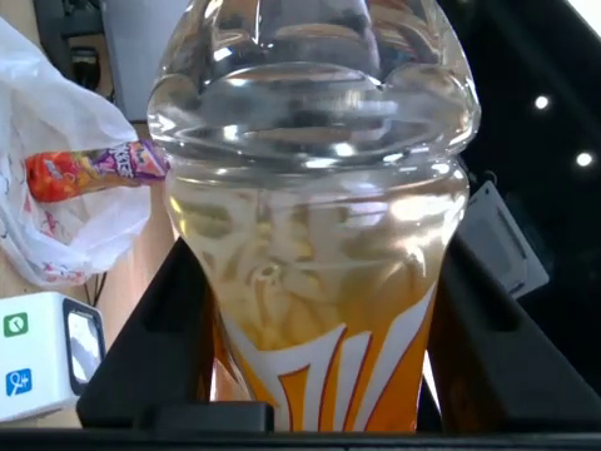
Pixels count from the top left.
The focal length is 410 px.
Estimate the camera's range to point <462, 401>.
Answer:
79 mm
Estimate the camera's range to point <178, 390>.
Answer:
67 mm
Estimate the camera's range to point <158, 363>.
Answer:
72 mm
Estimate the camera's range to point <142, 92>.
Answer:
835 mm
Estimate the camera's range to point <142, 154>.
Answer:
536 mm
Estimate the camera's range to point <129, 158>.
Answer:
532 mm
